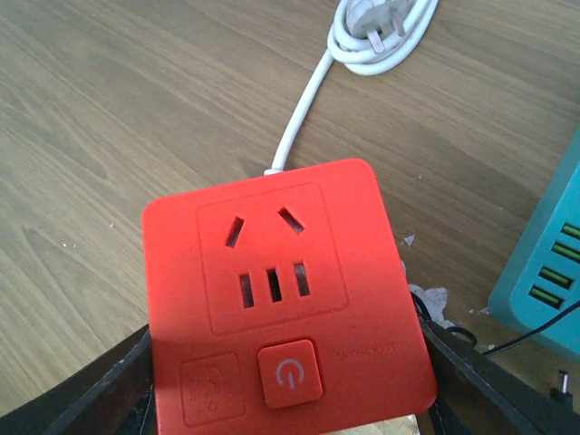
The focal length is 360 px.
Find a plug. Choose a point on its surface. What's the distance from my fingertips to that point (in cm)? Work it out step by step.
Where the fingertips would meet: pixel (293, 340), depth ≈ 9.6 cm
Plug: pixel (369, 17), depth ≈ 20.2 cm
Ahead = object depth − fingertip depth = 20.2 − 9.6 = 10.6 cm
Right of the fingertips ≈ 4.4 cm
Down from the fingertips ≈ -14.8 cm
Straight-line distance = √(ahead² + right² + down²) = √(10.6² + 4.4² + (-14.8)²) = 18.7 cm
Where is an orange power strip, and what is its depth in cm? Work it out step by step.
Location: (285, 325)
Edge pixels: (151, 333), (405, 281)
Size in pixels = √((405 − 151)² + (333 − 281)²) = 259 px
Real size ≈ 5.9 cm
Depth = focal length × real size ÷ size in pixels = 360 × 5.9 ÷ 259 = 8.2 cm
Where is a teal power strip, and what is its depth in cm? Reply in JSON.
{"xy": [538, 283], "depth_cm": 15.0}
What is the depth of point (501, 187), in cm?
19.1
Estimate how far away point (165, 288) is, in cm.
8.1
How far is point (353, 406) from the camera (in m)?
0.073
